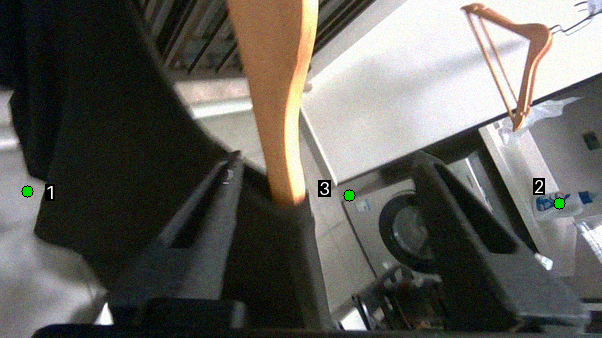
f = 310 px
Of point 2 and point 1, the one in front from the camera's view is point 1.
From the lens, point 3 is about 6 ft away.
